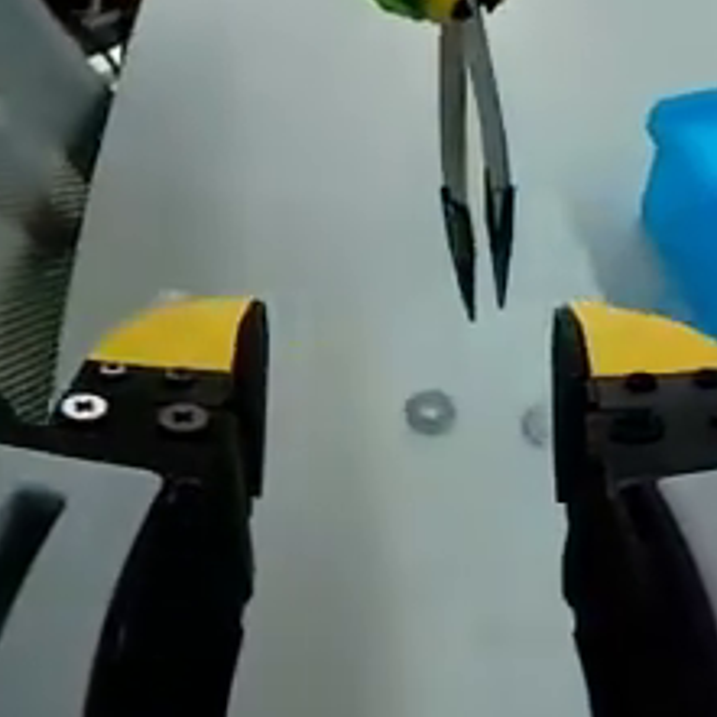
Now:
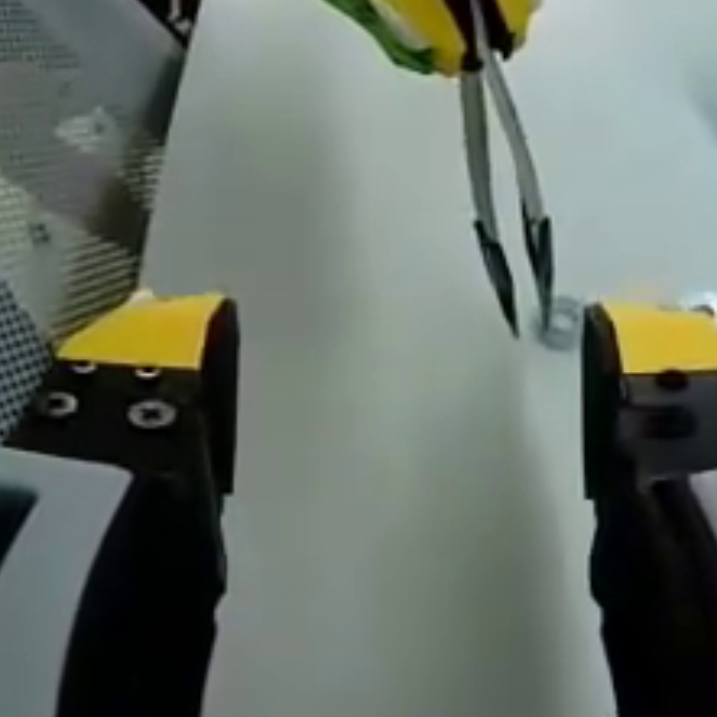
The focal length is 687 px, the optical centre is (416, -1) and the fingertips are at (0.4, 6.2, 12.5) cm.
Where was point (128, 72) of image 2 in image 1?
[51, 106]
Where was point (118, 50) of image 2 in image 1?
[43, 82]
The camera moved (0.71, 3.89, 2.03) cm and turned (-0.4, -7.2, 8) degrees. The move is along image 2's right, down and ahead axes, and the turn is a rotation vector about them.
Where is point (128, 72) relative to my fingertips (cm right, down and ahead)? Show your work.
Match in image 1: (51, 106)
Lens distortion: too large to triangulate
Estimated depth ≈ 29.3 cm
Right of the camera ≈ -13.1 cm
Down from the camera ≈ 3.4 cm
From the fingertips = (right, down, depth) − fingertips = (-13.1, 3.4, 29.3) − (0.4, 6.2, 12.5) = (-13.5, -2.8, 16.8) cm
Between the fingers? no
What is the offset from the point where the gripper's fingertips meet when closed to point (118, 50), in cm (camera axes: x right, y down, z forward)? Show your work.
Match in image 1: (43, 82)
Lens distortion: too large to triangulate
Estimated depth ≈ 29.5 cm
Right of the camera ≈ -13.7 cm
Down from the camera ≈ 2.4 cm
From the fingertips = (right, down, depth) − fingertips = (-13.7, 2.4, 29.5) − (0.4, 6.2, 12.5) = (-14.1, -3.8, 17.0) cm
Between the fingers? no
